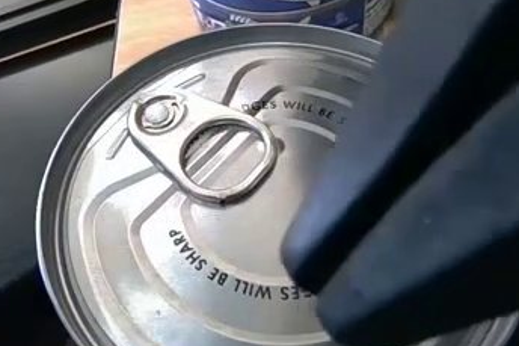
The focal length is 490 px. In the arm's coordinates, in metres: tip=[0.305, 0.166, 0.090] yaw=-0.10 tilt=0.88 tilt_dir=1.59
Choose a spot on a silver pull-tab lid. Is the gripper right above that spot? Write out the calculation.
Silver pull-tab lid: pixel (195, 245)
Spot straight below the gripper: (275, 244)
Error right in the image ~ -0.014 m
Error up in the image ~ -0.006 m
Image right, in the arm's axes = (cos(yaw), sin(yaw)) = (cos(-0.10), sin(-0.10)) = (0.995, -0.100)
Image up, in the arm's axes = (-sin(yaw), cos(yaw)) = (0.100, 0.995)
Move = error right * image right + error up * image up = -0.014 * (0.995, -0.100) + (-0.006) * (0.100, 0.995) = (-0.015, -0.005) m
New position = tip + move = (0.305, 0.166) + (-0.015, -0.005) = (0.290, 0.161) m
Distance to move = sqrt((-0.015)**2 + (-0.005)**2) = 0.016 m
Lined up (within 0.02 m)? 0.016 < 0.02, so yes
